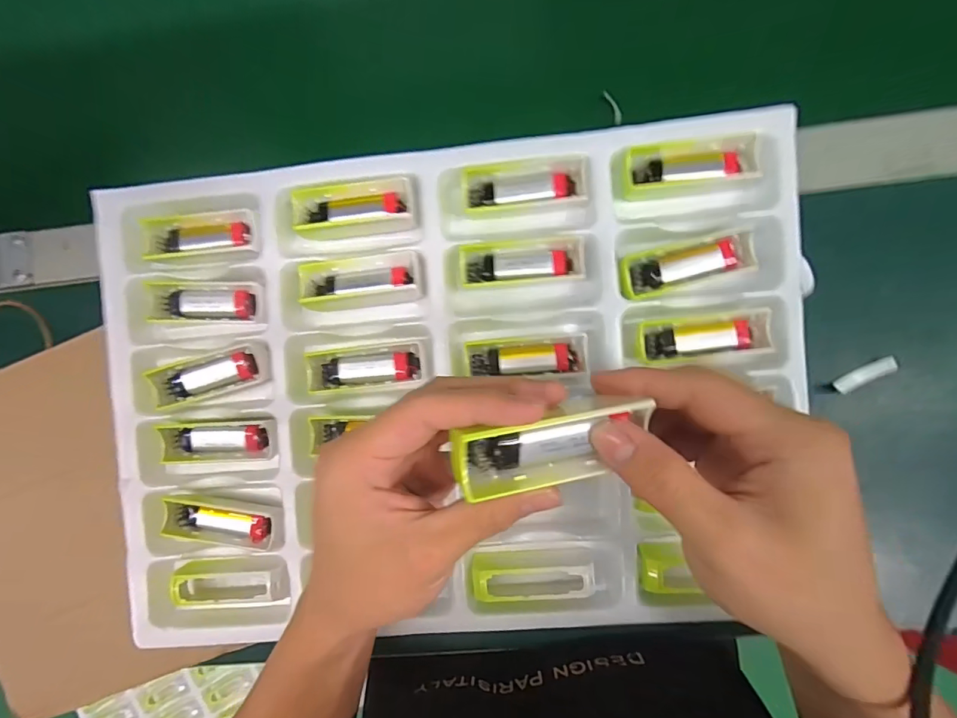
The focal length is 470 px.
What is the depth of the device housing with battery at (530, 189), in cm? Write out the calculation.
Edge pixels: (460, 193), (586, 176)
Physical size ≈ 8.3 cm
Apparent size = √((586 − 460)² + (193 − 176)²) = 127 px
Distance = focal length × physical size ÷ apparent size = 470 × 8.3 ÷ 127 = 30.7 cm
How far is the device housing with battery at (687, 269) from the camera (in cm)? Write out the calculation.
Edge pixels: (619, 281), (752, 251)
Physical size ≈ 8.7 cm
Apparent size = √((752 − 619)² + (281 − 251)²) = 136 px
Distance = focal length × physical size ÷ apparent size = 470 × 8.7 ÷ 136 = 30.1 cm
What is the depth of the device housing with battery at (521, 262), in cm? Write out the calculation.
Edge pixels: (459, 266), (582, 258)
Physical size ≈ 8.2 cm
Apparent size = √((582 − 459)² + (266 − 258)²) = 123 px
Distance = focal length × physical size ÷ apparent size = 470 × 8.2 ÷ 123 = 31.3 cm
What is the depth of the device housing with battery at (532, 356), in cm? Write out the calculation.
Edge pixels: (465, 358), (583, 356)
Physical size ≈ 7.9 cm
Apparent size = √((583 − 465)² + (358 − 356)²) = 118 px
Distance = focal length × physical size ÷ apparent size = 470 × 7.9 ÷ 118 = 31.5 cm
